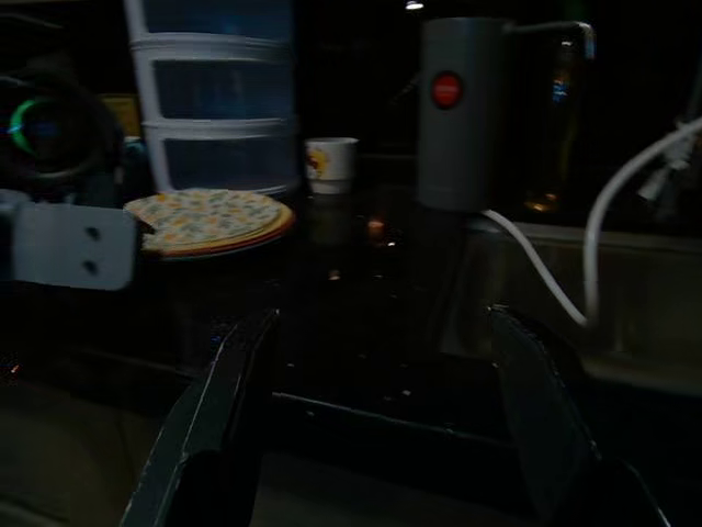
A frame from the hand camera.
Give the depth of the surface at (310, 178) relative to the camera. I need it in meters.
0.705m.
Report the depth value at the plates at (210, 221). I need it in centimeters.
48.6cm.
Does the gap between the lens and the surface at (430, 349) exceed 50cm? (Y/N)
N.
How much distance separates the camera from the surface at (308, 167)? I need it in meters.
0.702m.
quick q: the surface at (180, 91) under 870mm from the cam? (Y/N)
Y.
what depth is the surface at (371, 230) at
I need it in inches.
21.6in.
